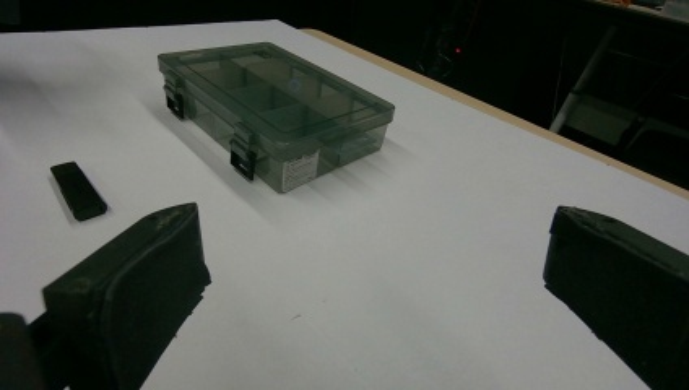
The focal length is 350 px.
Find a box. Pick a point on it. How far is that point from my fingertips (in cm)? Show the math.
Where the fingertips would meet: pixel (371, 215), depth ~ 11.2 cm
Box: pixel (270, 101), depth ~ 33.5 cm
Ahead = object depth - fingertip depth = 33.5 - 11.2 = 22.3 cm
Right of the fingertips ~ -7.8 cm
Down from the fingertips ~ -9.5 cm
Distance = sqrt(ahead**2 + right**2 + down**2) = sqrt(22.3**2 + (-7.8)**2 + (-9.5)**2) = 25.5 cm
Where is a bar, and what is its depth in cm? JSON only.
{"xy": [77, 190], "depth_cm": 23.2}
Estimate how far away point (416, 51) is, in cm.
178.5
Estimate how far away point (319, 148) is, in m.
0.273
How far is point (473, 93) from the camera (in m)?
1.903
